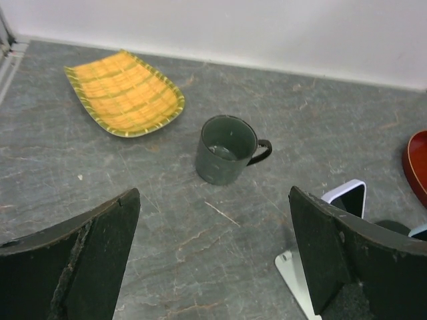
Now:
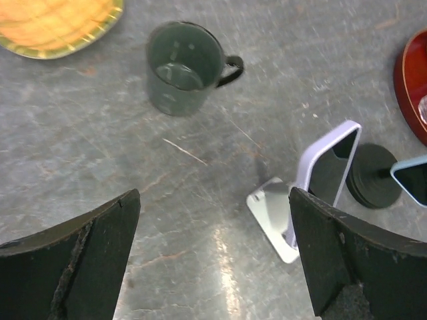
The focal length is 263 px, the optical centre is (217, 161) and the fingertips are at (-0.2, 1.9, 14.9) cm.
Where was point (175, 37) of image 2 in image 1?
[221, 125]
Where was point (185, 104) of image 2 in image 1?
[225, 173]
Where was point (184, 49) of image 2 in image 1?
[226, 135]
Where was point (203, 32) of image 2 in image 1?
[241, 123]
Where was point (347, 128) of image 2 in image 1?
[353, 183]
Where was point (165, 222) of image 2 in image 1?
[202, 273]
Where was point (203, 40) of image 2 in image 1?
[241, 128]
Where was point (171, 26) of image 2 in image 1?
[220, 117]
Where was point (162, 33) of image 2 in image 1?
[213, 121]
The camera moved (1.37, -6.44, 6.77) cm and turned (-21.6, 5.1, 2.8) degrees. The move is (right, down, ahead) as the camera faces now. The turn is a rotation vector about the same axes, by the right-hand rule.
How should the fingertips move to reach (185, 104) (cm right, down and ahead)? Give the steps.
In image 1: (225, 173)
Lens distortion: small
Without the rotation = (225, 173) rotated by (21.6, -5.1, -2.8) degrees = (199, 71)
Disparity in y = 71 - 104 = -33 px
Pixels from centre = 71 - 161 = -90 px
Depth = (focal length × move down - pixels from centre × move ahead) / disparity = (263 × (-6.44) - (-90) × 6.77) / (-33) = (-1693.72 - (-609.3)) / (-33) = -1084.42 / (-33) = 32.9 cm
Right of the camera = (x - centre x) × depth / focal length = (185 - 217) × 32.9 / 263 = -4.0 cm
Down from the camera = (y - centre y) × depth / focal length = (104 - 161) × 32.9 / 263 = -7.1 cm
Offset = (right, down, depth) - fingertips = (-4.0, -7.1, 32.9) - (-0.2, 1.9, 14.9) = (-3.8, -9.0, 18.0) cm
Between the fingers? no
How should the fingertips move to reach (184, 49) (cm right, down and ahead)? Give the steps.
In image 1: (226, 135)
Lens distortion: small
Without the rotation = (226, 135) rotated by (21.6, -5.1, -2.8) degrees = (198, 26)
Disparity in y = 26 - 49 = -23 px
Pixels from centre = 26 - 161 = -135 px
Depth = (focal length × move down - pixels from centre × move ahead) / disparity = (263 × (-6.44) - (-135) × 6.77) / (-23) = (-1693.72 - (-913.95)) / (-23) = -779.77 / (-23) = 33.9 cm
Right of the camera = (x - centre x) × depth / focal length = (184 - 217) × 33.9 / 263 = -4.3 cm
Down from the camera = (y - centre y) × depth / focal length = (49 - 161) × 33.9 / 263 = -14.4 cm
Offset = (right, down, depth) - fingertips = (-4.3, -14.4, 33.9) - (-0.2, 1.9, 14.9) = (-4.1, -16.3, 19.0) cm
Between the fingers? no
